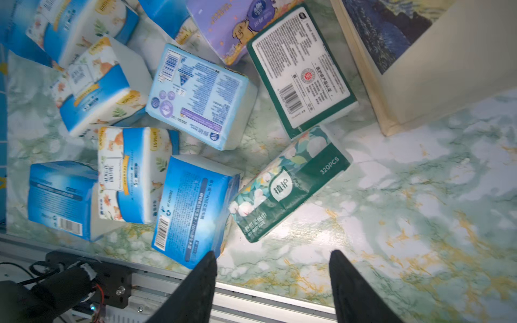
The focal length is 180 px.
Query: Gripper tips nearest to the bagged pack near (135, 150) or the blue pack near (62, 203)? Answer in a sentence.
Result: Out of the bagged pack near (135, 150) and the blue pack near (62, 203), the TCP is closer to the bagged pack.
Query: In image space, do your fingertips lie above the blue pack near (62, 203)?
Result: No.
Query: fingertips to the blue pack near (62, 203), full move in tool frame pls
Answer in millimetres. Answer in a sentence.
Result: The gripper should go 318 millimetres left, 93 millimetres down and 152 millimetres forward.
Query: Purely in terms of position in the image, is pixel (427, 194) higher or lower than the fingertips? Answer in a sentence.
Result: In the image, pixel (427, 194) appears higher than the fingertips.
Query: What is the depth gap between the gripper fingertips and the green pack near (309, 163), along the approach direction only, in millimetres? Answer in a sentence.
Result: Projected onto the approach axis, the distance from the fingertips to the green pack near (309, 163) comes to 107 millimetres.
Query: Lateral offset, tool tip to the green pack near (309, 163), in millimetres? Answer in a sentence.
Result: In the left-right direction, the green pack near (309, 163) is displaced from the claw by 42 millimetres right.
